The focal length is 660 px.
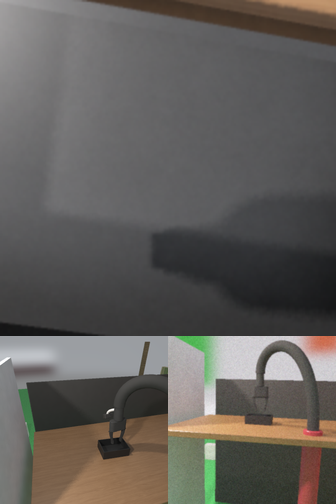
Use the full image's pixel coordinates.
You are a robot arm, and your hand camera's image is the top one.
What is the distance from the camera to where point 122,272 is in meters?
0.213

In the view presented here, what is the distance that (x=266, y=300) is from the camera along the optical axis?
0.723 feet

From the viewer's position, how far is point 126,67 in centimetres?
19.2

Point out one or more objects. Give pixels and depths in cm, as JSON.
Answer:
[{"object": "bin", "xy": [133, 207], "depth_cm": 20.6}]

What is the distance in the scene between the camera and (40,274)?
21.1 centimetres

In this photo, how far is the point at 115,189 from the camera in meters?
0.204

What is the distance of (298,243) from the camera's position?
0.215 m

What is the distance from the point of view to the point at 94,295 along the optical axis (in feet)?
0.705

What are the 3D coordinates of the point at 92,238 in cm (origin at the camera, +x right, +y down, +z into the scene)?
(-2.4, 2.2, 20.8)

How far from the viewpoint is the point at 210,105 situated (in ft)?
0.649

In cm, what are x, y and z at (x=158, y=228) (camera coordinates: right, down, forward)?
(-0.3, 1.9, 20.9)
